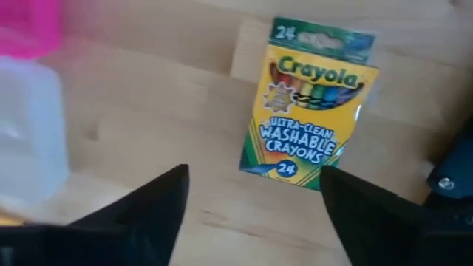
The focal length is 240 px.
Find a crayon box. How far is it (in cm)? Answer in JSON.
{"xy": [310, 111], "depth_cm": 16.0}
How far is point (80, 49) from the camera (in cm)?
20.4
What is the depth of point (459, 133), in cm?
16.9
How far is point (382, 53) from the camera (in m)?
0.170
